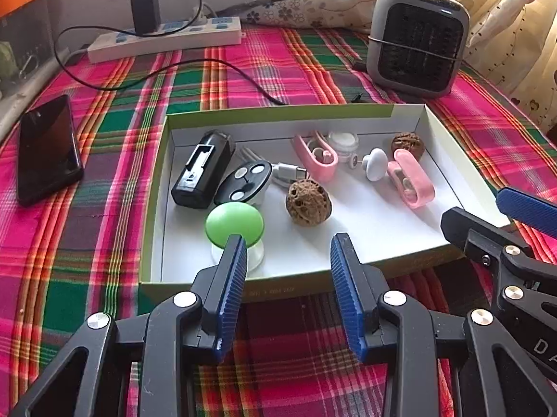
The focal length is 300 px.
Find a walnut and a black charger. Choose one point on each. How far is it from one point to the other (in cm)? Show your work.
Walnut: at (308, 201), depth: about 18.6 cm
Black charger: at (204, 167), depth: about 20.4 cm
Difference in the image plane: about 7.5 cm
Depth difference = 20.4 - 18.6 = 1.8 cm
Distance = sqrt(difference in the image plane^2 + depth difference^2) = sqrt(7.5^2 + 1.8^2) = 7.7 cm
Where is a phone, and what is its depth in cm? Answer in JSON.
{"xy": [47, 148], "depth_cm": 22.5}
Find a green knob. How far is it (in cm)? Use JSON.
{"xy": [235, 223], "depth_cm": 16.2}
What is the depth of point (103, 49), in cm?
37.3
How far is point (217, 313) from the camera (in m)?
0.073
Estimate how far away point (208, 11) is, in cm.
47.9
